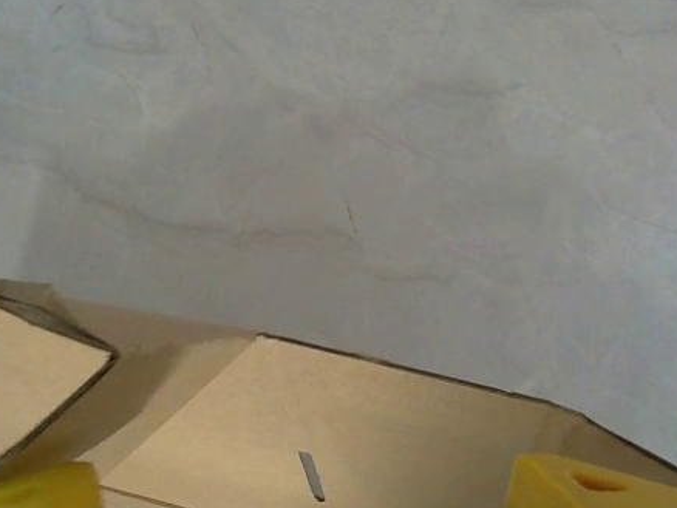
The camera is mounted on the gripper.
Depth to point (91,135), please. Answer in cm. 39.8 cm
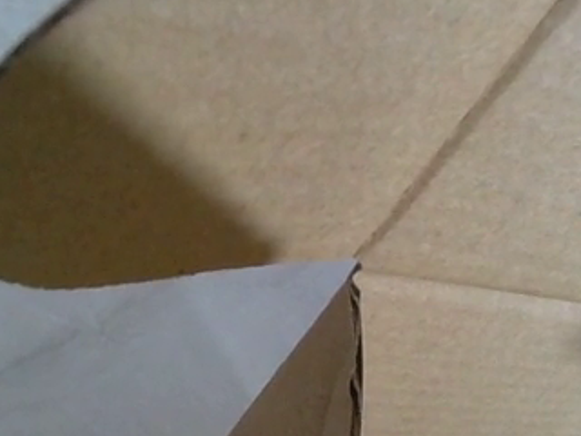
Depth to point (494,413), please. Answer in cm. 11.7 cm
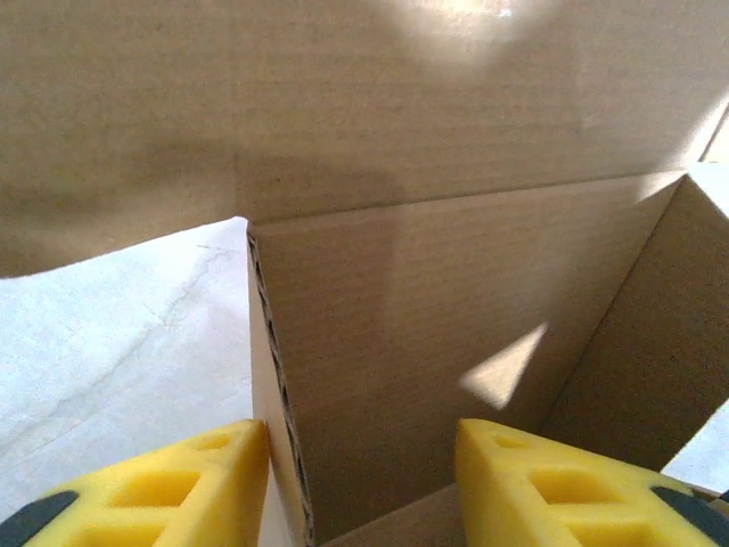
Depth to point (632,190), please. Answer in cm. 13.3 cm
